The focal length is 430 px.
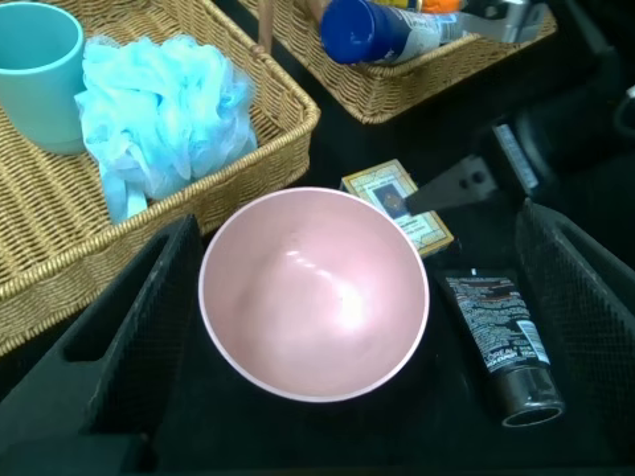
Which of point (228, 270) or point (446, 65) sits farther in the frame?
point (446, 65)

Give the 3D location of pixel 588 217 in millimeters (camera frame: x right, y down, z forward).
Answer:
(272, -21, 423)

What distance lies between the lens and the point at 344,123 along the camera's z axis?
444 millimetres

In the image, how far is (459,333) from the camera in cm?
34.3

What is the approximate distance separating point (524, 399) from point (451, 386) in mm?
54

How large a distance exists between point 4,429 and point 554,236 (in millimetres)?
112

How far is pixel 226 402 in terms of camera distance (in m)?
0.299

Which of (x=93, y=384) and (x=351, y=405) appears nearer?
(x=93, y=384)

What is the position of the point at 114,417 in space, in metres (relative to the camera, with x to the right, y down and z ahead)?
(-0.034, 0.030, 0.072)

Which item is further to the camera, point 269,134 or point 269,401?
point 269,134

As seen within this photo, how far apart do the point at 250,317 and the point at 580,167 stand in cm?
23.8

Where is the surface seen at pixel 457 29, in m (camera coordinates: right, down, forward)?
(0.151, -0.226, 0.457)

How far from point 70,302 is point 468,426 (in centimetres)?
30.0

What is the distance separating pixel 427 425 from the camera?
1.009 feet

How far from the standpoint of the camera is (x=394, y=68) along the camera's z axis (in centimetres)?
39.8

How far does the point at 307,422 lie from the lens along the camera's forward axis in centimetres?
29.9

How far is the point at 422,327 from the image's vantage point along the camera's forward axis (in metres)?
0.268

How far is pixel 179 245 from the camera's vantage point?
0.340 feet

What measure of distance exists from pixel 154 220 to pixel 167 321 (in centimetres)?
21.8

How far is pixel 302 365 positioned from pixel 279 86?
0.778 ft

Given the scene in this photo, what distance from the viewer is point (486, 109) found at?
1.584ft

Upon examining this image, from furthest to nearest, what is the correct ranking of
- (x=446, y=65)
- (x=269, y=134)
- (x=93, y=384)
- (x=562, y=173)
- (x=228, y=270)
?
(x=446, y=65) > (x=269, y=134) > (x=228, y=270) > (x=562, y=173) > (x=93, y=384)

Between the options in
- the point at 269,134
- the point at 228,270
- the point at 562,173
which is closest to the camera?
the point at 562,173
